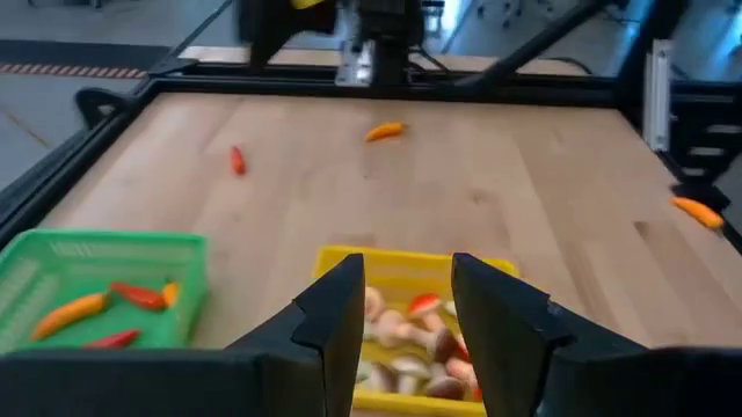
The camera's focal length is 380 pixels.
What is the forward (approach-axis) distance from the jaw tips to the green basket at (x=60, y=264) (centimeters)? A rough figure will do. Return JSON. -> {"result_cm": 19}
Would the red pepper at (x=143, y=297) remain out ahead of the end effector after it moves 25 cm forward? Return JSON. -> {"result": false}
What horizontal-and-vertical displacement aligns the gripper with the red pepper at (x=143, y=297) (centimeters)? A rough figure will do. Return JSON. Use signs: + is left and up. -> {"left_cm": 20, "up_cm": -12}
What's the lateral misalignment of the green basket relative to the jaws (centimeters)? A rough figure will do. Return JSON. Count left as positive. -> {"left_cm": 28}
